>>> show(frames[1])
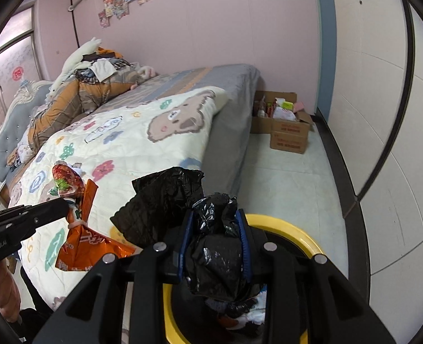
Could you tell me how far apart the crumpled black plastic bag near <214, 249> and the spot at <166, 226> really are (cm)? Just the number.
5.0
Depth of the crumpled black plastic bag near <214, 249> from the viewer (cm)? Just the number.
8.1
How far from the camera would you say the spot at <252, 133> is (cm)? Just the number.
141.8
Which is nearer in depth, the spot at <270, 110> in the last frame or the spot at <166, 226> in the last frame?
spot at <166, 226> in the last frame
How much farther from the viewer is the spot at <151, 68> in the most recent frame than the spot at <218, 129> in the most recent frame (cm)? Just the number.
95.0
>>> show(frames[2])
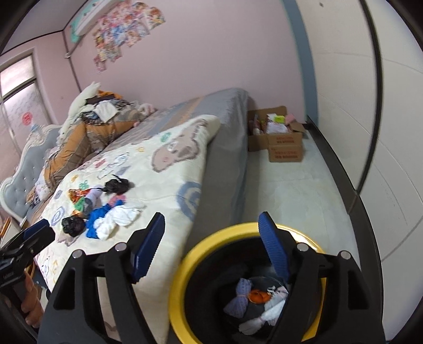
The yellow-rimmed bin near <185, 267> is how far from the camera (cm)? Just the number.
25.0
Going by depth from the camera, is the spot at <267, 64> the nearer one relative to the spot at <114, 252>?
no
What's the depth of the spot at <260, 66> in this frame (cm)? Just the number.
125.8
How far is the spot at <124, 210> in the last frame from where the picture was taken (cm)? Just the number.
32.5
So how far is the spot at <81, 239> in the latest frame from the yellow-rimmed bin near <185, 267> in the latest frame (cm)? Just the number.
31.3
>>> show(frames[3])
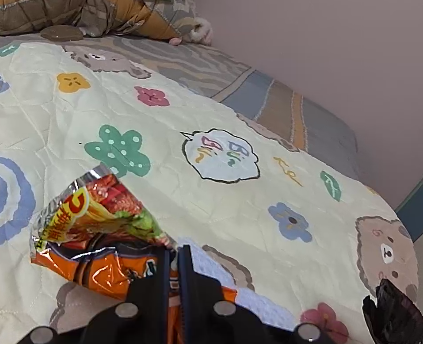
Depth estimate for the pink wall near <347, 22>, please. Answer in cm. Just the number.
124.9
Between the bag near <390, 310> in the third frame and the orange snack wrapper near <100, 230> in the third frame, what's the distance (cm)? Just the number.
23.2
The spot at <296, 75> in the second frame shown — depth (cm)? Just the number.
121.0
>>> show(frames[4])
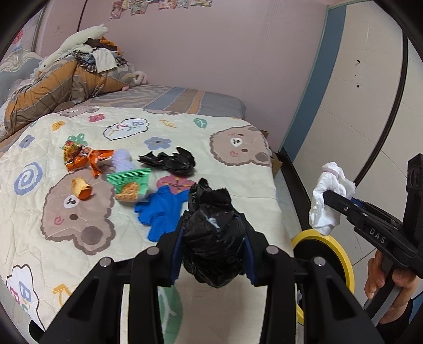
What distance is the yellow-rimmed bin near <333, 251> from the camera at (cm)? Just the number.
34.9
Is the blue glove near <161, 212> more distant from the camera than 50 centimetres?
no
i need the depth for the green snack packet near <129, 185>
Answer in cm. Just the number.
23.7
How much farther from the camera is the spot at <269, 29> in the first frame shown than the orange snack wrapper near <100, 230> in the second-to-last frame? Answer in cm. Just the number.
89.7
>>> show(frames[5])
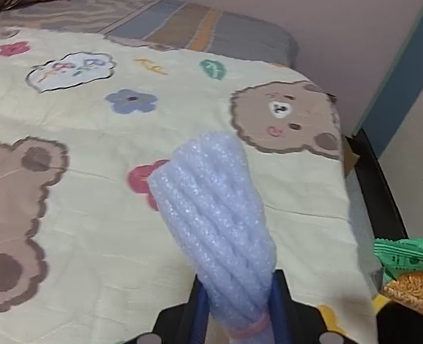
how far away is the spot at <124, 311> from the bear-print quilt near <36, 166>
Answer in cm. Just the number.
19.9
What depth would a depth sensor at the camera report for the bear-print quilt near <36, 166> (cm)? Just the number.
31.1
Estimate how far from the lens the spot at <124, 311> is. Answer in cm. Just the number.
21.3
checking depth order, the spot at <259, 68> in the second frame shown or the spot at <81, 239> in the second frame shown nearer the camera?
spot at <81, 239> in the second frame shown
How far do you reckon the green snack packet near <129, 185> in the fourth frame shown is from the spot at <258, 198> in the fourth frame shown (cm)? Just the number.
26.0
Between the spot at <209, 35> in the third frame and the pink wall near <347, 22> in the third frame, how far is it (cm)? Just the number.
84.3
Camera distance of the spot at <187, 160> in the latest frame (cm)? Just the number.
12.0
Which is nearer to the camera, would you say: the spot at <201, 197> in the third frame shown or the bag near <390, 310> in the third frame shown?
bag near <390, 310> in the third frame shown
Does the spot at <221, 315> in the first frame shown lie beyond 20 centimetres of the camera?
yes
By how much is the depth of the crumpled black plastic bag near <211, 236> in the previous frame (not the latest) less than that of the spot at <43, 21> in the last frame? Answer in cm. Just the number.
79.0
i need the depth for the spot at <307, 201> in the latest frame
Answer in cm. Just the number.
36.3
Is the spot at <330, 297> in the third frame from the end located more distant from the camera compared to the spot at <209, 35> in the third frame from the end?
no
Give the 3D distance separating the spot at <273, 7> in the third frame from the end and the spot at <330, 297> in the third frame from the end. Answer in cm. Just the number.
155.7
